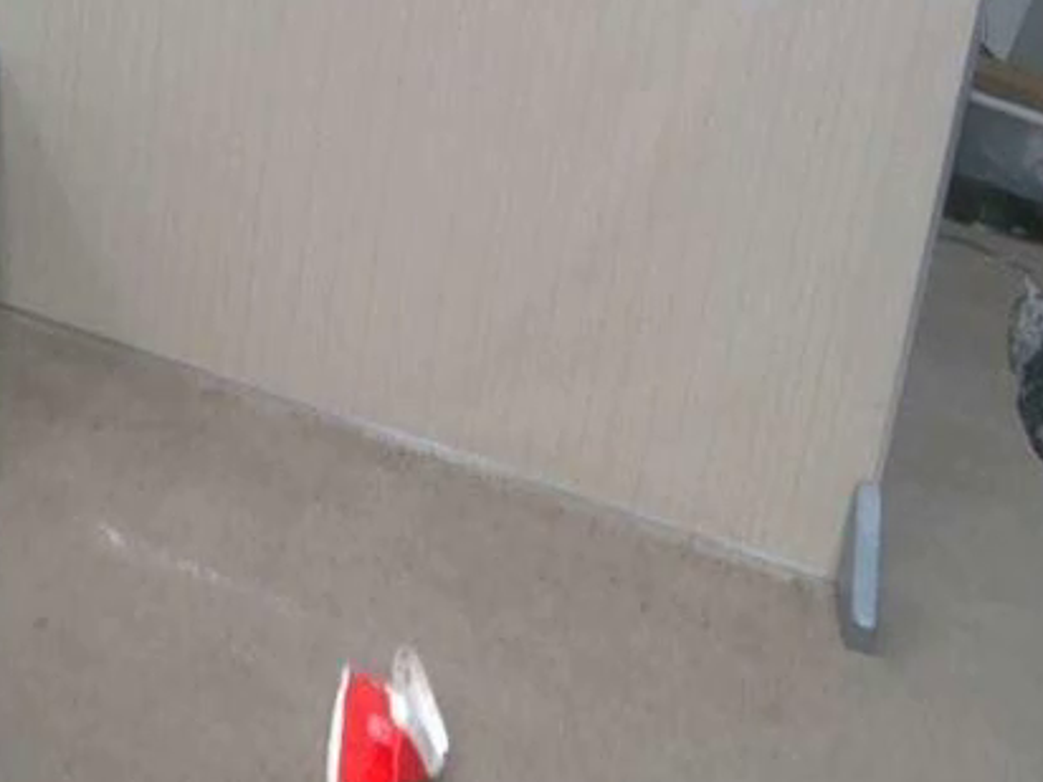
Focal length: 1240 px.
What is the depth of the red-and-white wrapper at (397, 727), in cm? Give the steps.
Actual size ≈ 10.1 cm
Opposite edges: (330, 727), (444, 727)
Size in pixels = 444 - 330 = 114 px
Distance = focal length * actual size / size in pixels = 1240 * 10.1 / 114 = 109.9 cm
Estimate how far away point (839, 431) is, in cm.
148.8
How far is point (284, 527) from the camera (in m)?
1.371
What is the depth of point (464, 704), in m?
1.163
